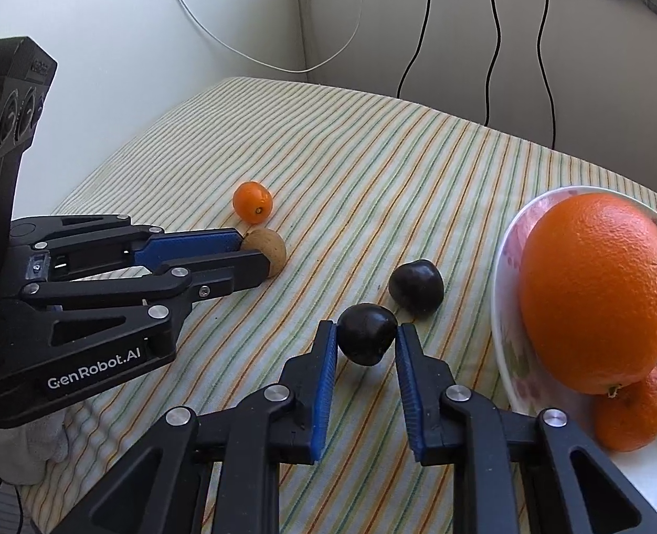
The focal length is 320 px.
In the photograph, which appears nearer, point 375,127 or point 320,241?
point 320,241

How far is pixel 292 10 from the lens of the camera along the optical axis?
14.92 inches

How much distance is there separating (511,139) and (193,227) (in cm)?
24.8

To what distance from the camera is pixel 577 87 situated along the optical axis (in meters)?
0.26

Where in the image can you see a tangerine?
(633, 406)

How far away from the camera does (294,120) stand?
255mm

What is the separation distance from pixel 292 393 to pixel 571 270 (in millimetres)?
86

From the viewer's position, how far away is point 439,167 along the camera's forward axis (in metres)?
0.20

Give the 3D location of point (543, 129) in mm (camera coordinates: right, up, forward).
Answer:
(281, 181, 328)

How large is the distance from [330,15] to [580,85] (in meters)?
0.36

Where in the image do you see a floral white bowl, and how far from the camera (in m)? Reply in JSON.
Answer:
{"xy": [505, 338], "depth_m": 0.098}

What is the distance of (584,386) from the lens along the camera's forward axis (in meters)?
0.07

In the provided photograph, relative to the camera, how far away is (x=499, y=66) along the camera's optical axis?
290mm

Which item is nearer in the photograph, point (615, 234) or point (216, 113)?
point (615, 234)

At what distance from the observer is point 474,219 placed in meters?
0.17

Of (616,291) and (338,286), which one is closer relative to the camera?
(616,291)

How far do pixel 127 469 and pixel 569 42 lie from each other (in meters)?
0.46

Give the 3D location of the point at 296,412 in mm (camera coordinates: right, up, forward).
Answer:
(-9, -37, 76)

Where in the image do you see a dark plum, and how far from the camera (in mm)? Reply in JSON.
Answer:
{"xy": [366, 341], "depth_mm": 113}

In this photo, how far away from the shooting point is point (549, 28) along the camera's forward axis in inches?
8.65
